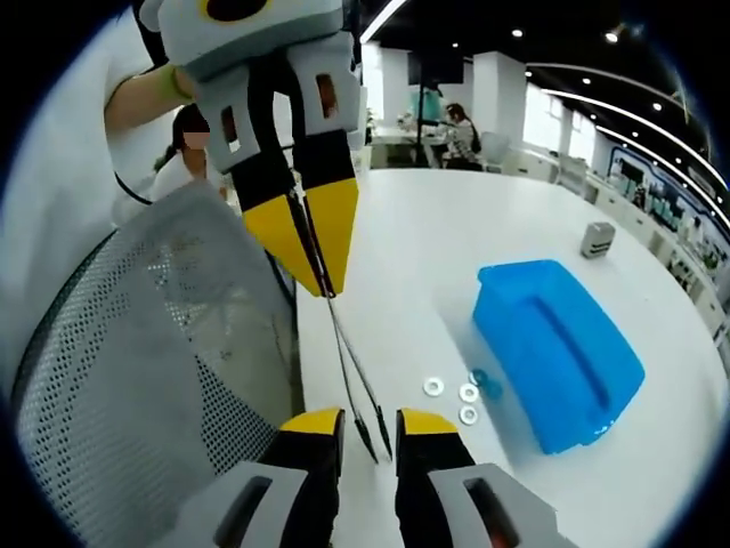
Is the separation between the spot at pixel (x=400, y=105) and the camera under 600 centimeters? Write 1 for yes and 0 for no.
1

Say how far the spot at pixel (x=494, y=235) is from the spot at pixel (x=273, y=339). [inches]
~13.8 inches

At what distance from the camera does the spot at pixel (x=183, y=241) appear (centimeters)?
Looks like 14.6 centimeters.

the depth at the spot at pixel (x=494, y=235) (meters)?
0.346 meters from the camera.

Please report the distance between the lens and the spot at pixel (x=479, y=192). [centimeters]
The camera is 51.9 centimeters from the spot at pixel (x=479, y=192).

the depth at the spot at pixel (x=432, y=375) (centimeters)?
Maybe 17.7 centimeters.

